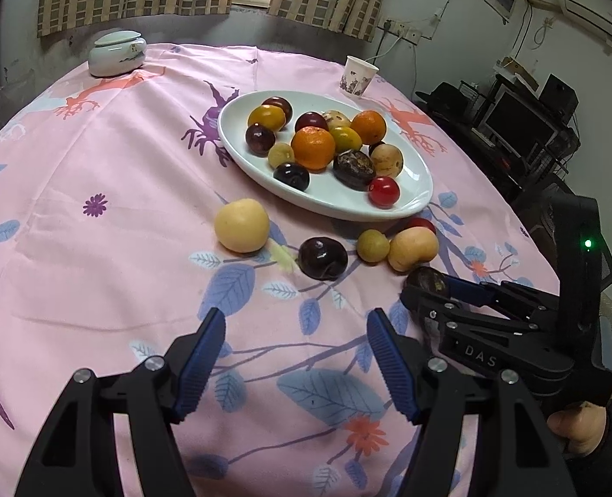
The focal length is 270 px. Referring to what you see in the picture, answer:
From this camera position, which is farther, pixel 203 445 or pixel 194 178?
pixel 194 178

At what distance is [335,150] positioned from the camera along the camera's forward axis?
10.30 inches

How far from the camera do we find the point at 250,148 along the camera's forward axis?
260 millimetres

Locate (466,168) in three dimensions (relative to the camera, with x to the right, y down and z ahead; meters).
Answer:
(0.294, -0.143, 0.408)

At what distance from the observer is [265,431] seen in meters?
0.119

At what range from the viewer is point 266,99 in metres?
0.283

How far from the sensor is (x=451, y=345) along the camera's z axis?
126mm

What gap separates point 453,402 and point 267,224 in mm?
159

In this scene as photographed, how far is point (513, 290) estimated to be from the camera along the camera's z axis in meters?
0.169

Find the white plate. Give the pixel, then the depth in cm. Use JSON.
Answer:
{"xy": [418, 180], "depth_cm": 29.6}

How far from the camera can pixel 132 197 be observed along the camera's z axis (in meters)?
0.191

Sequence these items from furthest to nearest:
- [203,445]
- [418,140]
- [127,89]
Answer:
1. [418,140]
2. [127,89]
3. [203,445]

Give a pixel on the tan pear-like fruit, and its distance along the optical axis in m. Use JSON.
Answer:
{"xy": [413, 248], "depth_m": 0.198}

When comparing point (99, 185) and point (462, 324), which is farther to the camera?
point (99, 185)

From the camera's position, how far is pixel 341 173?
261mm

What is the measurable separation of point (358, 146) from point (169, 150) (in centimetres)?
20.6

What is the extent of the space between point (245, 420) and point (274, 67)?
0.628m

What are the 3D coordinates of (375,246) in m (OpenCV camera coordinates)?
(0.055, -0.001, 0.207)

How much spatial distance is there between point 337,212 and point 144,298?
0.499 ft
